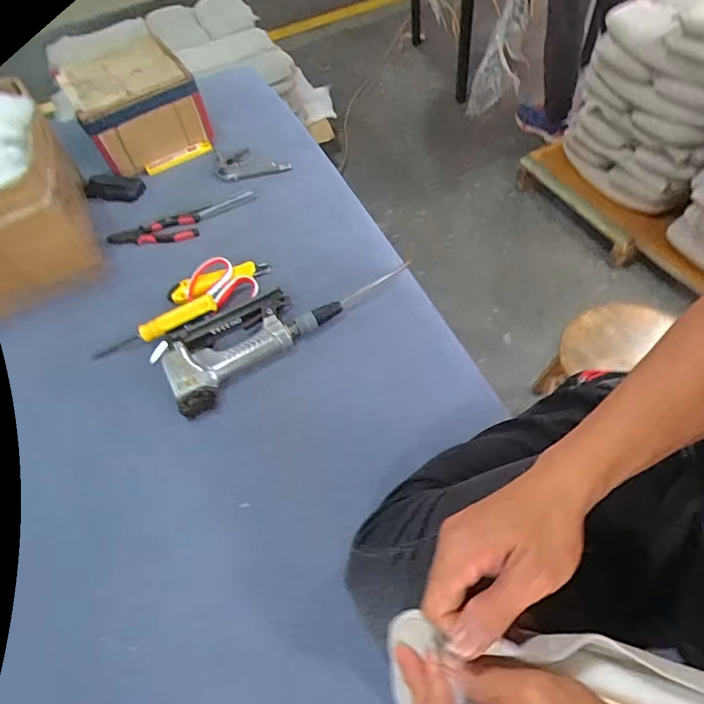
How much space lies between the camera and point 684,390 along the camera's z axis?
0.310 metres

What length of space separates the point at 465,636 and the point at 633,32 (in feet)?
5.399

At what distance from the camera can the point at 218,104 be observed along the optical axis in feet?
3.129

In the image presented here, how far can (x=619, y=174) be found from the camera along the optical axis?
5.205ft

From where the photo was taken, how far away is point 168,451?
60.2cm

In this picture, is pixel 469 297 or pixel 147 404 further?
pixel 469 297

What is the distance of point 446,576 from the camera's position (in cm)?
28.4

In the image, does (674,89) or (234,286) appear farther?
(674,89)

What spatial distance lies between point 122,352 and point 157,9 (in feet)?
7.161

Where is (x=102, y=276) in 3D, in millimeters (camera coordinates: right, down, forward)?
(-415, -125, 805)

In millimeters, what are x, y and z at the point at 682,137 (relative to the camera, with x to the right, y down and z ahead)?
(925, -600, 1354)

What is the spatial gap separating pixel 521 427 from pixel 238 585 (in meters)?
0.346

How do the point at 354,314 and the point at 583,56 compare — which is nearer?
the point at 354,314

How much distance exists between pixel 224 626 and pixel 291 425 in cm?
22.8

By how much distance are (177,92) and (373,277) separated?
529mm

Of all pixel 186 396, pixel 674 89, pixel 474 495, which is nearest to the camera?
pixel 474 495

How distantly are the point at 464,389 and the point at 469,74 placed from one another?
210.9cm

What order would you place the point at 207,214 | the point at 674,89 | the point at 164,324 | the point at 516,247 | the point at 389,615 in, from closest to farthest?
the point at 389,615 → the point at 164,324 → the point at 207,214 → the point at 674,89 → the point at 516,247

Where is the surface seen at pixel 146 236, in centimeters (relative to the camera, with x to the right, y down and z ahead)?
(-35.6, -20.1, 83.9)

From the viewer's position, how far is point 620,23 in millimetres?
1338

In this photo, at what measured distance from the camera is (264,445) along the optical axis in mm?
599

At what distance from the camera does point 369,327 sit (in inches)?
27.43

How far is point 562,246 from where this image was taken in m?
1.741
